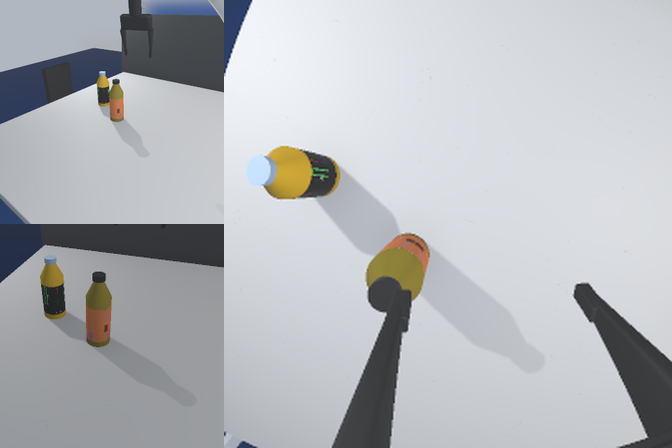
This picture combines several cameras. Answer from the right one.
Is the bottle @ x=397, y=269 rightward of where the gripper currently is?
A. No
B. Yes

A.

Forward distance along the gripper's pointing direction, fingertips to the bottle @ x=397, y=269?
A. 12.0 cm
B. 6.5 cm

A.

